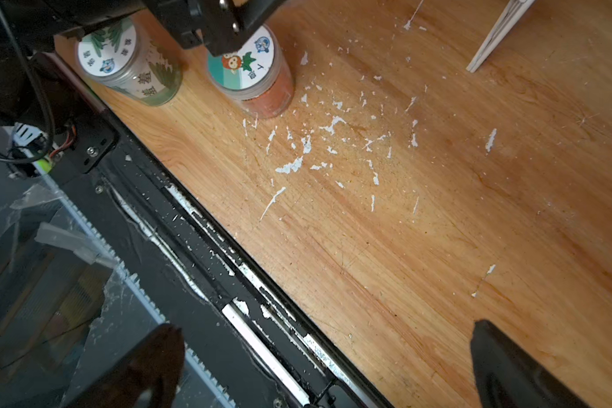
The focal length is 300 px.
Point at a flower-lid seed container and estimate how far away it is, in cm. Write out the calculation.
Location: (123, 60)
Opposite edges: (116, 90), (146, 30)
Apparent size = √((146 - 116)² + (90 - 30)²) = 67 px
Physical size ≈ 7.5 cm
Distance = focal length · physical size / apparent size = 300 · 7.5 / 67 = 33.6 cm
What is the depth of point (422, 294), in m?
0.344
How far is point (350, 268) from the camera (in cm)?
35.8
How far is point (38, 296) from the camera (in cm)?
40.4
